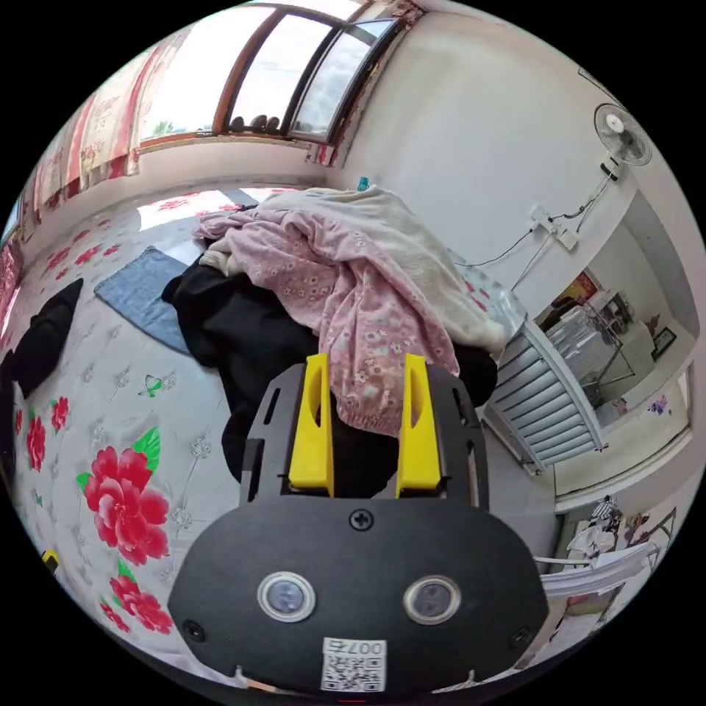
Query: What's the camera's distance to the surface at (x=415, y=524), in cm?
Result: Around 4.2 cm.
